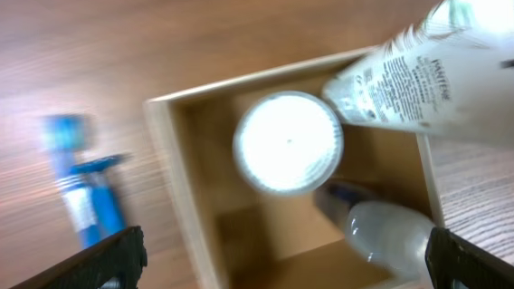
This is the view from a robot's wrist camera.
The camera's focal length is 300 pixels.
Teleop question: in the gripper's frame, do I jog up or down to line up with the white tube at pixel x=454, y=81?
up
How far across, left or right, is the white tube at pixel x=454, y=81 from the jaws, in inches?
right: 2.9 in
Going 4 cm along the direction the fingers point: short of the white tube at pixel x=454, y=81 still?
yes
